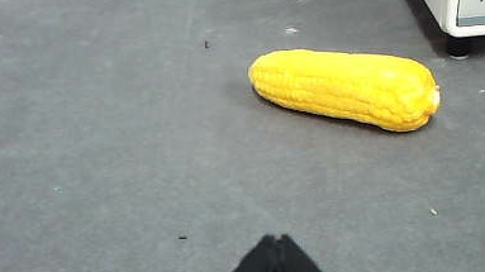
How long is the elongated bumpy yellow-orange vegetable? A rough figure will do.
~13 cm
